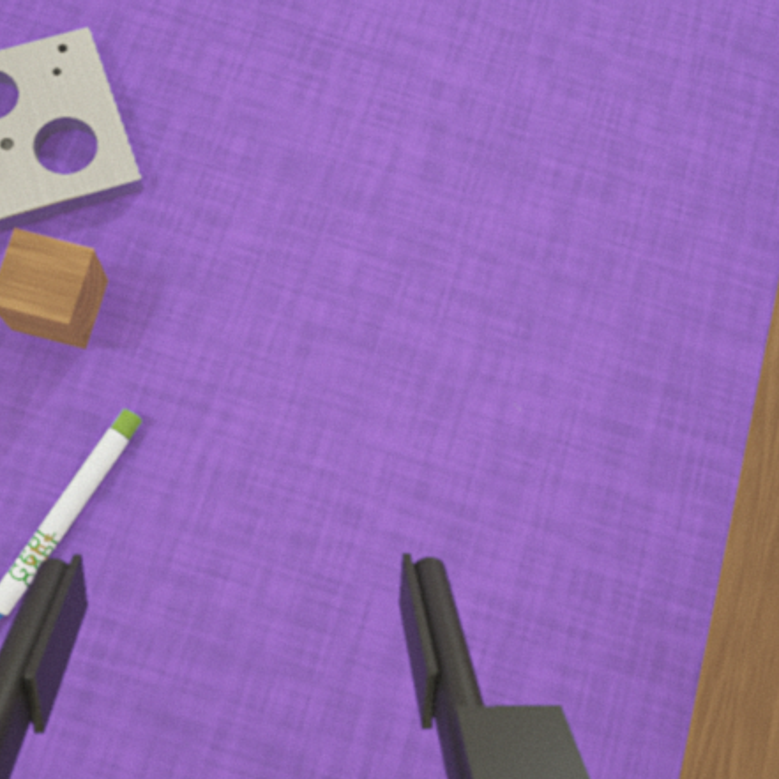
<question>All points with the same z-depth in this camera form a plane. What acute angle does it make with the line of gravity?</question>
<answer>73°</answer>
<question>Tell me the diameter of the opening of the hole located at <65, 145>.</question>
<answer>4 centimetres</answer>
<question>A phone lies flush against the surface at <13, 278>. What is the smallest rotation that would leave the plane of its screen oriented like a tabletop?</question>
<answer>0°</answer>
